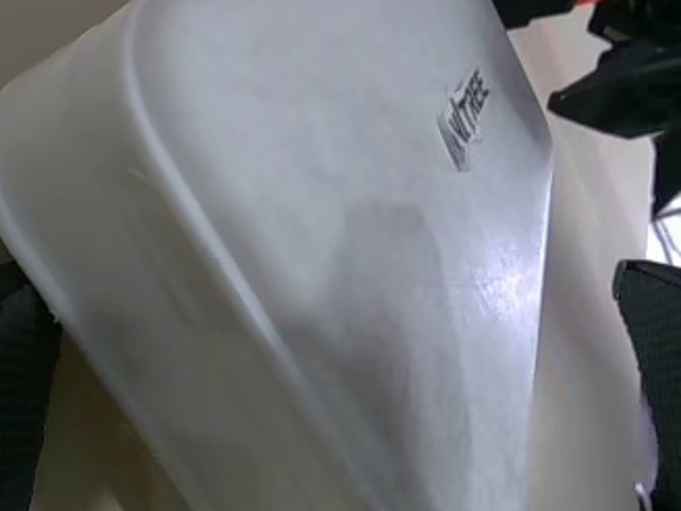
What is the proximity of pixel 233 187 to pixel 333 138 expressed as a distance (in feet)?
0.083

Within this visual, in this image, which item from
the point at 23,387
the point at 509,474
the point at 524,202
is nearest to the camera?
the point at 23,387

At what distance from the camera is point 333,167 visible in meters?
0.099

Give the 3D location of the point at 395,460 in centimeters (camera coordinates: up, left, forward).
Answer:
(-2.2, -0.6, 8.9)

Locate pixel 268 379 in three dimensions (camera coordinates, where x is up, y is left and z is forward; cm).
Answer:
(-1.2, 0.7, 8.2)

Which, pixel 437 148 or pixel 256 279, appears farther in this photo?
pixel 437 148

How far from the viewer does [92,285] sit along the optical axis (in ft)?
0.267

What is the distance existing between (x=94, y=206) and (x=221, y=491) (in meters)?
0.035

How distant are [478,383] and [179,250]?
5.3cm

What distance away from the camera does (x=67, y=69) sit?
3.07 inches

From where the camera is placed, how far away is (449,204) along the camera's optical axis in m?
0.132

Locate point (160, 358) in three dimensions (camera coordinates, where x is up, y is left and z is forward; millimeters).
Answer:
(-11, 18, 84)

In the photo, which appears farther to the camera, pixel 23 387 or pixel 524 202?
pixel 524 202

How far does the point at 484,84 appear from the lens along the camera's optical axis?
17.0cm

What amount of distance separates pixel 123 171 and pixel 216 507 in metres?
0.040

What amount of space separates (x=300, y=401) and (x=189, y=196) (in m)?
0.024

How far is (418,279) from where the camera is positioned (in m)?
0.111

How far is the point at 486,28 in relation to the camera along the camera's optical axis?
18.5cm

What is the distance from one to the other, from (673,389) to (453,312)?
0.033 m

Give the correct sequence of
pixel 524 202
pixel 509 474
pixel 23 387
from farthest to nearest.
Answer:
pixel 524 202, pixel 509 474, pixel 23 387

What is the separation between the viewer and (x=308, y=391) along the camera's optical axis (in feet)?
0.271

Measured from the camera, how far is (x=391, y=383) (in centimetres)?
9.3

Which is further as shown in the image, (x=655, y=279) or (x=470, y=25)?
(x=470, y=25)
